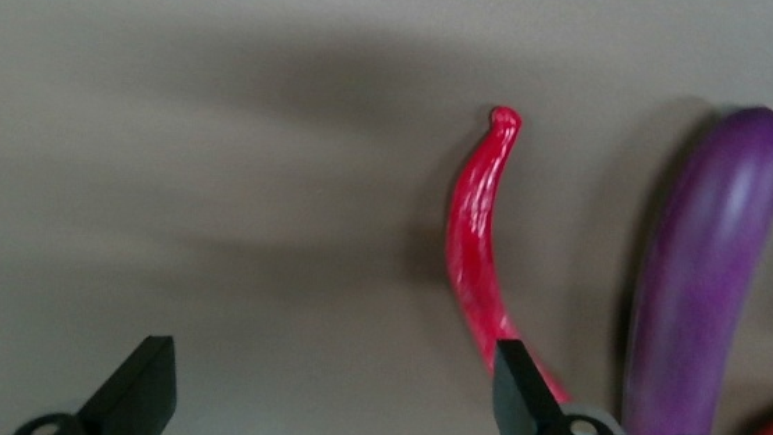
(1) Along the camera's left-right direction, which way would the red chili pepper at pixel (x=469, y=259) have to move to get closer to the purple eggplant: left or right?
Solution: right
(2) If a tape measure were stretched from the red chili pepper at pixel (x=469, y=259) to the purple eggplant, which way would it unroll in the image, left or right?
Solution: right
